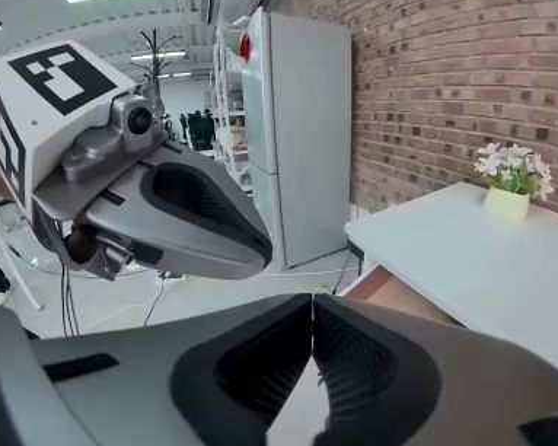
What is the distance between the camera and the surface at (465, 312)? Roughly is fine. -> Roughly 26cm from the viewpoint.
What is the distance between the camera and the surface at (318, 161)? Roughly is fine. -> Roughly 127cm from the viewpoint.
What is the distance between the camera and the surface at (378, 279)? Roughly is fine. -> Roughly 60cm from the viewpoint.
